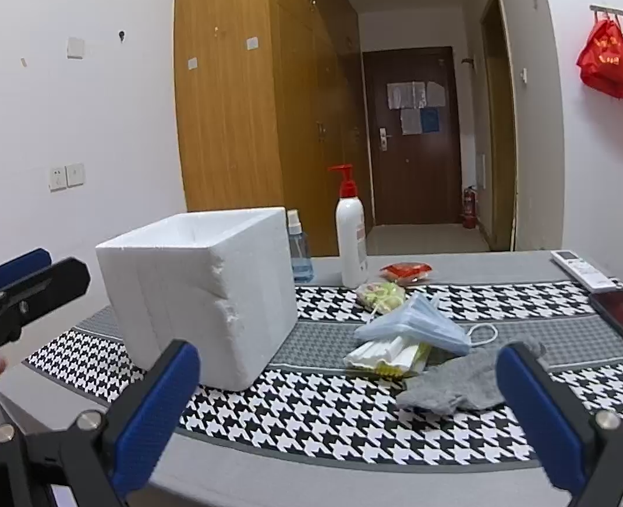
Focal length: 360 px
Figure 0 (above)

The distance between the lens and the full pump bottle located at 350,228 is 0.566 m.
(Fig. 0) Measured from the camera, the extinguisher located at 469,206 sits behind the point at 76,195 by 2.431 m.
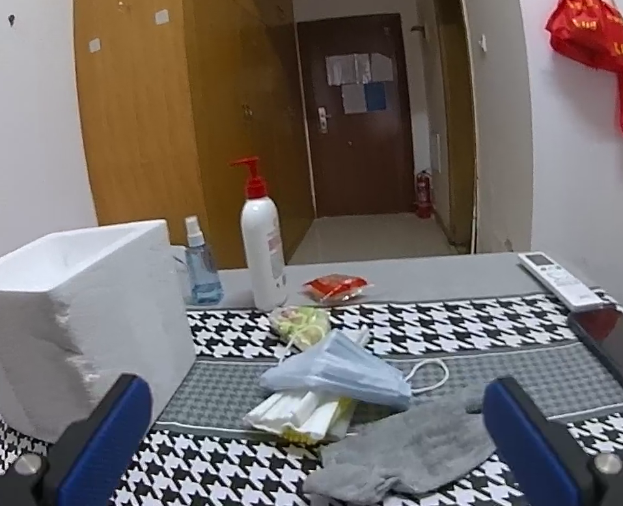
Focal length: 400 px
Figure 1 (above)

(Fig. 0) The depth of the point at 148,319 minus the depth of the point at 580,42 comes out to -0.595 m.
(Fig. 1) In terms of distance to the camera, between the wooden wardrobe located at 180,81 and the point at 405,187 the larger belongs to the point at 405,187.
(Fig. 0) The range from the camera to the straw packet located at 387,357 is 0.335 m.
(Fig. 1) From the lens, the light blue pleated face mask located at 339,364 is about 0.298 m away.
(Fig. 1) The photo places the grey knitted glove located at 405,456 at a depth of 0.261 m.
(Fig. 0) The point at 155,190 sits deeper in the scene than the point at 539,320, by 1.252 m.
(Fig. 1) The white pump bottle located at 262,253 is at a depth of 0.506 m.
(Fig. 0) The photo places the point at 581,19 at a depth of 0.917 m.
